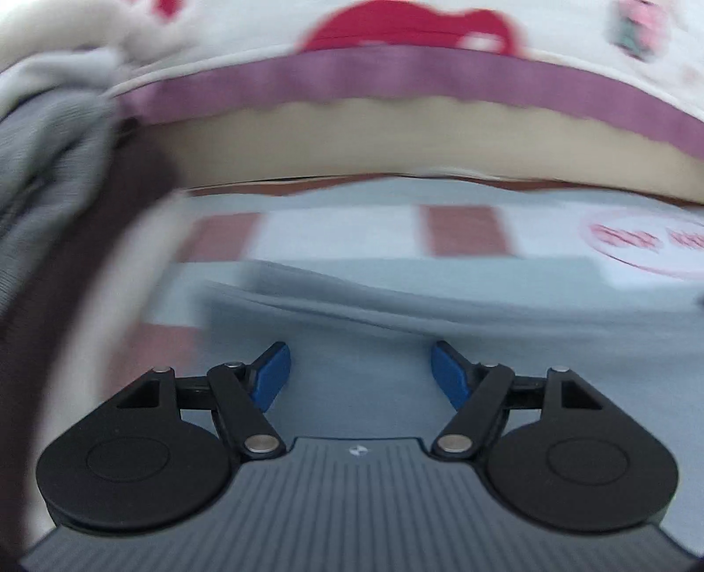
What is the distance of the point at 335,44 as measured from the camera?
223 millimetres

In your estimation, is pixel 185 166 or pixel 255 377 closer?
pixel 255 377

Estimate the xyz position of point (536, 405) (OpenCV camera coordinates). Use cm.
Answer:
(5.9, 4.1, 9.0)

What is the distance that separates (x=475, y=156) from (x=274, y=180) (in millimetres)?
208

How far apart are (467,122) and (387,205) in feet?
0.355

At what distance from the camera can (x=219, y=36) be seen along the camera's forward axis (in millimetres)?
216

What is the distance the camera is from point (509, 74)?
0.216 metres

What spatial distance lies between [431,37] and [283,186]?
0.207m

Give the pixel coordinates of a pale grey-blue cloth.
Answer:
[352, 317]

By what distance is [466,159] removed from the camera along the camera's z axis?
0.935ft

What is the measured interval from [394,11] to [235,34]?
0.459 feet

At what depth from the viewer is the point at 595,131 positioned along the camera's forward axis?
0.745ft

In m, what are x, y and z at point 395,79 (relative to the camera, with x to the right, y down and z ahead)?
(0.034, -0.172, 0.241)

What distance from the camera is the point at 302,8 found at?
7.81 inches

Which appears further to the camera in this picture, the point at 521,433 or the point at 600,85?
the point at 600,85

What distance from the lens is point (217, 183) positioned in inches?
13.35

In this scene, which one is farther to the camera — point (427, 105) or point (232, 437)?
point (427, 105)

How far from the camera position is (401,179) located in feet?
1.035
